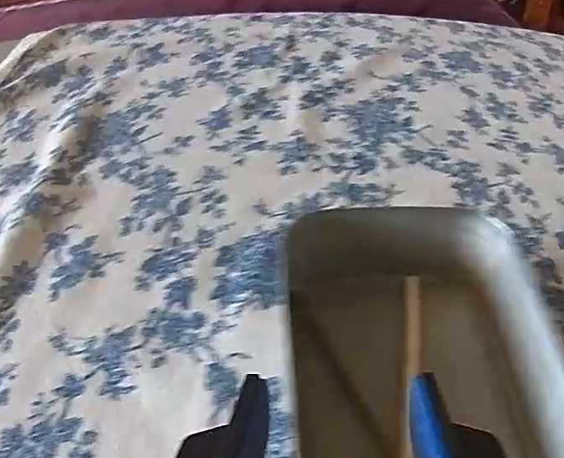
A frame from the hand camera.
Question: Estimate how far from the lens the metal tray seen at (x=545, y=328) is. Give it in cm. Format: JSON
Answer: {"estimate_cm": 21.2}

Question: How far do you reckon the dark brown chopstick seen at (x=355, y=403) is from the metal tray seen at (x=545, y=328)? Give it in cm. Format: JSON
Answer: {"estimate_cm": 9.8}

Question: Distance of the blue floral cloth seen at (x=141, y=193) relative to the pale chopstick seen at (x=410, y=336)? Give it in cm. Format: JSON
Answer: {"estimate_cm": 21.5}

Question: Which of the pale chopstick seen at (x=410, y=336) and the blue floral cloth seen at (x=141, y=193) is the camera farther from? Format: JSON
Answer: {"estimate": "blue floral cloth"}

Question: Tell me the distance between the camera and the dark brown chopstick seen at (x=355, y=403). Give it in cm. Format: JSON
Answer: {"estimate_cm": 24.1}

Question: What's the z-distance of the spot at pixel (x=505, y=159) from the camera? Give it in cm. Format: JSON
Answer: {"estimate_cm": 39.9}

